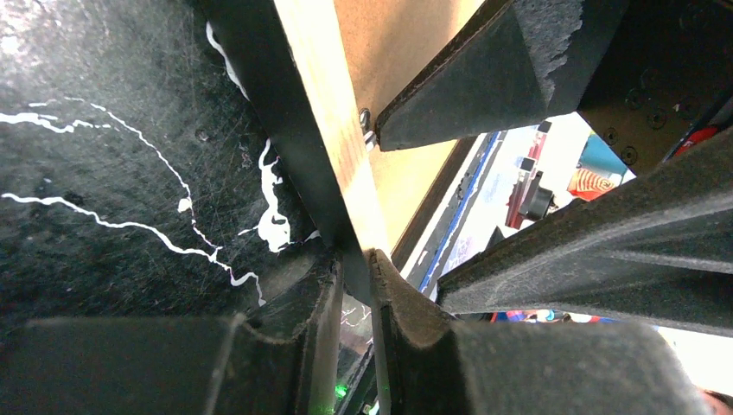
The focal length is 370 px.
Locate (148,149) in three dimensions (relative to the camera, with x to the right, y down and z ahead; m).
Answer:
(-0.041, -0.012, 0.072)

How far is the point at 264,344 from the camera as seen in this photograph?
0.136 ft

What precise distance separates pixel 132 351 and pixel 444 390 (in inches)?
1.12

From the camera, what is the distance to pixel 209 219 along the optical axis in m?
0.093

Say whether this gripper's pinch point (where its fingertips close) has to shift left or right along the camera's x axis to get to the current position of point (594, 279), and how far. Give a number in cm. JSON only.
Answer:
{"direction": "right", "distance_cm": 5.6}

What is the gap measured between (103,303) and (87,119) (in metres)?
0.038

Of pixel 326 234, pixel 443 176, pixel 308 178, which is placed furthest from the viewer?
pixel 443 176

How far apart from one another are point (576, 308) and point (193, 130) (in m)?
0.099

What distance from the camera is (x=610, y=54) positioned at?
123 millimetres

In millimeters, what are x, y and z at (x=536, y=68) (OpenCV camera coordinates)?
(57, -46, 120)

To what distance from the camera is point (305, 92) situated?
7.7cm

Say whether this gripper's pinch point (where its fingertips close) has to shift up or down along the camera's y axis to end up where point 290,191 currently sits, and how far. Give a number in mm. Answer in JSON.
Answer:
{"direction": "up", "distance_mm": 24}

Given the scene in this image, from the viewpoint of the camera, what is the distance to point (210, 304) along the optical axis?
105 millimetres

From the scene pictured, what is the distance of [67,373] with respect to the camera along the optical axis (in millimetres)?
30

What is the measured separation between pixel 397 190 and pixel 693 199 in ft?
0.398

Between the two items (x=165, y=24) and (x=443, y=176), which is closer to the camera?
(x=165, y=24)

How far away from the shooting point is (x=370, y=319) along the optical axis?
0.248 metres

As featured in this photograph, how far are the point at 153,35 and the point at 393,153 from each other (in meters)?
0.107

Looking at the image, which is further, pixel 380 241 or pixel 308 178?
pixel 380 241

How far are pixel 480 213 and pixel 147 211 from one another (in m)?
0.511

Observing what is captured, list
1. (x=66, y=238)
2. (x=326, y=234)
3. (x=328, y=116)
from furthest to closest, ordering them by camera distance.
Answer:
(x=326, y=234) → (x=328, y=116) → (x=66, y=238)

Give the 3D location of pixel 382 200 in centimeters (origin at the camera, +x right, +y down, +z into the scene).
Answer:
(1.0, -0.5, 16.5)

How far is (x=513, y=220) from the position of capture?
1150 millimetres

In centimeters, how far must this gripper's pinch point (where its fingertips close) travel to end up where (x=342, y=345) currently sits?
9.7

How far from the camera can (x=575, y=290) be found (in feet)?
0.290

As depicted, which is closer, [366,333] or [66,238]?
[66,238]

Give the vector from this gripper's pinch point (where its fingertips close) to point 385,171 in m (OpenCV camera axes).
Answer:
(0.013, -0.034, 0.007)
